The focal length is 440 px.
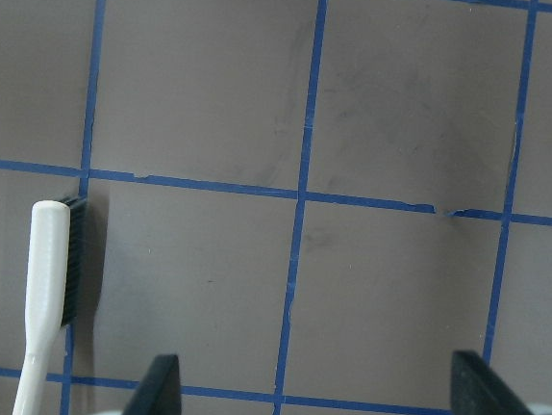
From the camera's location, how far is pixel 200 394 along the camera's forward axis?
1.714 ft

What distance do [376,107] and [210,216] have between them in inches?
8.84

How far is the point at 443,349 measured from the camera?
1.703ft

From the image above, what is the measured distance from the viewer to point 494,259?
1.677ft

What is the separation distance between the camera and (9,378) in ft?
1.707

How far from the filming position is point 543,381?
1.713 ft

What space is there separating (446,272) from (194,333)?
29.9cm

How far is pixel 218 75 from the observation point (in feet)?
1.619

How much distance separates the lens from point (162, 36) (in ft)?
1.605

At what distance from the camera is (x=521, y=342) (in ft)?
1.702

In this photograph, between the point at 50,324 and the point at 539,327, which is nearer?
the point at 50,324

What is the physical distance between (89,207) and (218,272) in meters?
0.162

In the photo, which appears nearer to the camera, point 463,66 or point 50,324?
point 50,324

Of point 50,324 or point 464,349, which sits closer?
point 50,324

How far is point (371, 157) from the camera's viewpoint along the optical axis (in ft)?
1.645

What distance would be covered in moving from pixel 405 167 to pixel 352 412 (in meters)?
0.293

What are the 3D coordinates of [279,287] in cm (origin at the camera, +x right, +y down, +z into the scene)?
(0.4, 9.2, 51.3)

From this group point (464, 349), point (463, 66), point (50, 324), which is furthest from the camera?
point (464, 349)

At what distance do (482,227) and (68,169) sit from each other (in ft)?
1.555

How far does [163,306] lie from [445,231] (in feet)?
1.101

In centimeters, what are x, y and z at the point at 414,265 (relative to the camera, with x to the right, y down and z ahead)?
(16.0, 6.7, 51.1)

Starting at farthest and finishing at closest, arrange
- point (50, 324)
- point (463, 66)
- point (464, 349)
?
1. point (464, 349)
2. point (463, 66)
3. point (50, 324)

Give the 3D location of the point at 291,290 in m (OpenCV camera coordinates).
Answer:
(0.018, 0.095, 0.513)
